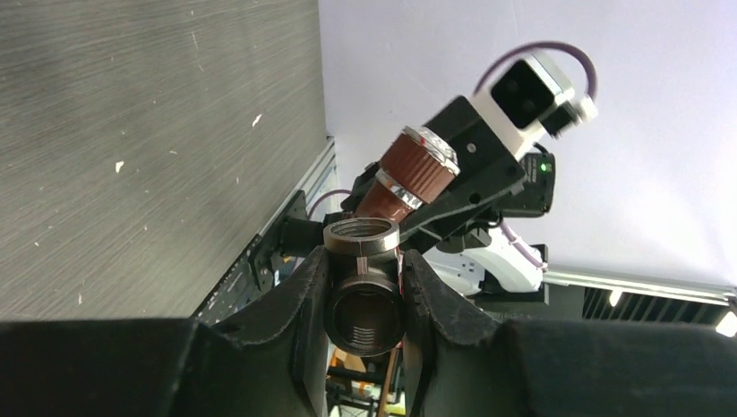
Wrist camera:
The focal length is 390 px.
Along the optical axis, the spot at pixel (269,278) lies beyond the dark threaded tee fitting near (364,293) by 47.4 cm.
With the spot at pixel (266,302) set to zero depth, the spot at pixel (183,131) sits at 28.8 cm.
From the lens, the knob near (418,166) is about 21.3 cm away.
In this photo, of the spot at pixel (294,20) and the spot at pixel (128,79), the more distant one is the spot at pixel (294,20).
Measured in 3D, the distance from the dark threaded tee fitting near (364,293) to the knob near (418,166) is 11.1 cm.
